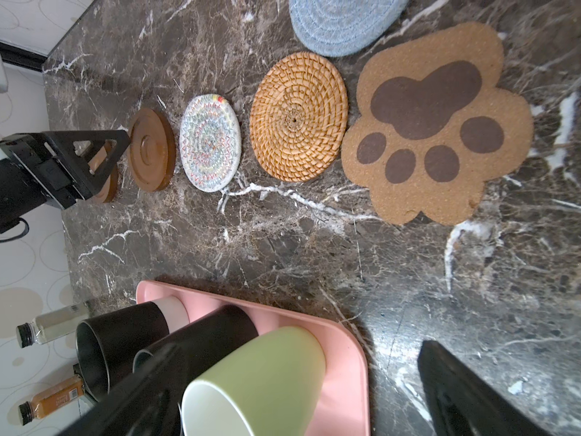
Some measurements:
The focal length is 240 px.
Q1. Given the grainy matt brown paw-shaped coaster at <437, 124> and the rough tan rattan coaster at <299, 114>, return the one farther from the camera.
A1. The rough tan rattan coaster is deeper.

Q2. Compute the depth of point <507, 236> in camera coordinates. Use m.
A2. Its depth is about 0.150 meters.

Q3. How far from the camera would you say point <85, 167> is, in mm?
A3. Depth: 270 millimeters.

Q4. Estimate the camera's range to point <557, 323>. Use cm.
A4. Point <557, 323> sits about 14.0 centimeters away.

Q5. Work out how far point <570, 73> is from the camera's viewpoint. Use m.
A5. That's 0.127 meters.

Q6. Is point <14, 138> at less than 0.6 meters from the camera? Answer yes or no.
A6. Yes

